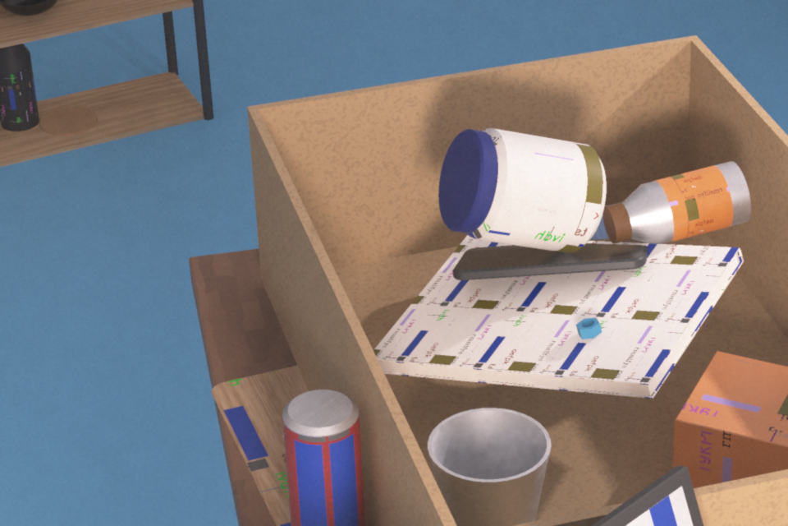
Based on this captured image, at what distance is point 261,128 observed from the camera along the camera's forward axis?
1.765m

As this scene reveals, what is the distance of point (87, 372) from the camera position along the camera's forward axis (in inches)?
114.39

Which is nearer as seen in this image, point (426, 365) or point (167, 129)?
point (426, 365)

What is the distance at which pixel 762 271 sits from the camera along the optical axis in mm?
1803

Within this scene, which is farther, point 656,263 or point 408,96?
point 408,96

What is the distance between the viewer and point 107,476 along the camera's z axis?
2.709 meters

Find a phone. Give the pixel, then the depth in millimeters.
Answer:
(547, 260), 1673 millimeters

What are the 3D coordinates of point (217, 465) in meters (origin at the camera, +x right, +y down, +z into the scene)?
(-0.222, 0.255, 2.720)

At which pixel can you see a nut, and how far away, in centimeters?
[588,328], 159.3 centimeters

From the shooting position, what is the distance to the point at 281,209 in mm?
1715

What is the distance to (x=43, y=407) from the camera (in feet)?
9.322

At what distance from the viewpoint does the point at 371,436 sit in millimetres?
1505

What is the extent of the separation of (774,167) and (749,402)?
0.788 ft

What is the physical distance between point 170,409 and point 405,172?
104.4cm

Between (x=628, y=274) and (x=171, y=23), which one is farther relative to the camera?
(x=171, y=23)

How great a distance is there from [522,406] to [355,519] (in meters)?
0.236

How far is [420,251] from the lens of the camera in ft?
6.264

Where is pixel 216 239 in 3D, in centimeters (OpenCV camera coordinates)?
(-26.2, -3.5, 318.7)

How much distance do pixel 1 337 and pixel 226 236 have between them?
38.8 cm
